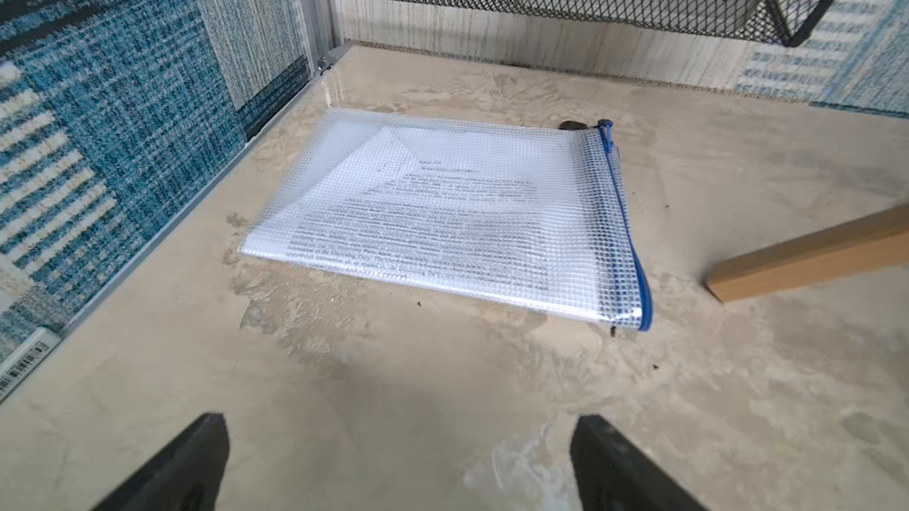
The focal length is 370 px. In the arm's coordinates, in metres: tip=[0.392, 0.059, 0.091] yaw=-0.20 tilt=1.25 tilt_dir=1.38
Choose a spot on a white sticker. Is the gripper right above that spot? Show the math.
White sticker: pixel (17, 366)
Where the gripper would land: (407, 494)
Gap right in the image ≈ -0.211 m
Gap up in the image ≈ 0.056 m
Image right, in the arm's axes = (cos(yaw), sin(yaw)) = (cos(-0.20), sin(-0.20)) = (0.980, -0.199)
Image up, in the arm's axes = (-sin(yaw), cos(yaw)) = (0.199, 0.980)
Move = gap right * image right + gap up * image up = -0.211 * (0.980, -0.199) + 0.056 * (0.199, 0.980) = (-0.196, 0.097) m
New position = tip + move = (0.392, 0.059) + (-0.196, 0.097) = (0.196, 0.156) m
Length of the move = sqrt((-0.196)^2 + 0.097^2) = 0.219 m
Lined up (within 0.02 m)? 0.219 >= 0.02, so no
